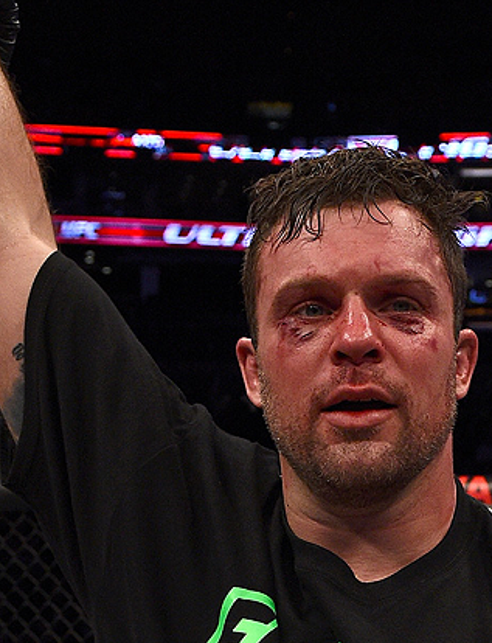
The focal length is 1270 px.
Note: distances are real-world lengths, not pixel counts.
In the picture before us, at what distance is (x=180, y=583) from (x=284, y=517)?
0.14 m

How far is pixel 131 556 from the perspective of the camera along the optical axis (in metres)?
1.16

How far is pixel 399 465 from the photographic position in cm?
116

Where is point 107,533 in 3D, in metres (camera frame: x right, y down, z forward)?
(-0.13, 0.20, 1.17)

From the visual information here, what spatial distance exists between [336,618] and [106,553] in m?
0.22

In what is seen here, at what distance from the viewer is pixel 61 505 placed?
120 centimetres

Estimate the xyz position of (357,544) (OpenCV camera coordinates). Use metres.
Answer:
(0.11, 0.21, 1.19)

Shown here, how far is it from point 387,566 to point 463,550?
0.08 metres

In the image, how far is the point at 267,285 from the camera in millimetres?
1256

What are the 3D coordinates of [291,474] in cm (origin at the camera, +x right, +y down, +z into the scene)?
(4, 15, 123)

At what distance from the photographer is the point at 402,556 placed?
1.19m

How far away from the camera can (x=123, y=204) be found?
12265 millimetres

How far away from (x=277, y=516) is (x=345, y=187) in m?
0.33

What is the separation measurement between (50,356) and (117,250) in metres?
11.4

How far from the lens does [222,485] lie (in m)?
1.24

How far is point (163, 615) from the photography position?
3.77 ft

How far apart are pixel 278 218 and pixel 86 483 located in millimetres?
322

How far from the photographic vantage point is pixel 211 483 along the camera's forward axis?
1222mm
